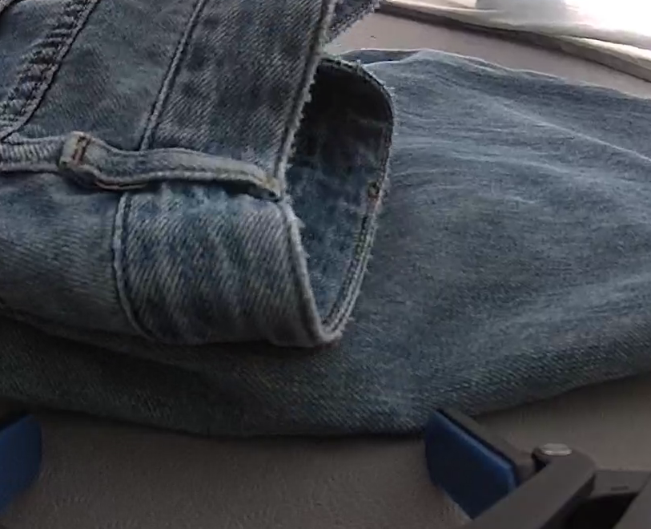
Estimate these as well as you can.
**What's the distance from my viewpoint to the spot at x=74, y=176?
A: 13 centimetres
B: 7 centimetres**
A

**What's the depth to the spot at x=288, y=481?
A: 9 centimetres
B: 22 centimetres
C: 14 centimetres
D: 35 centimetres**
C

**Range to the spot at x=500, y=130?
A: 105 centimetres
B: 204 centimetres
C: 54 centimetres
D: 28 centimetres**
D

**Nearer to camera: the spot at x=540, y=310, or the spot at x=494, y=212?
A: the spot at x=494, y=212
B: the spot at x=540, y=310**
B

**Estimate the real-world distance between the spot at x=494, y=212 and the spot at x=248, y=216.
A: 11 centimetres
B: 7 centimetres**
A

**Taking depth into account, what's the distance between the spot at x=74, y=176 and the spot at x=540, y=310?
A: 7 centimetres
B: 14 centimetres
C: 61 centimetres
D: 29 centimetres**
B

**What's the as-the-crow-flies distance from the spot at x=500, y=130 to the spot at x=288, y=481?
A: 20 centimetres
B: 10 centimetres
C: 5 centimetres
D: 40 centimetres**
A

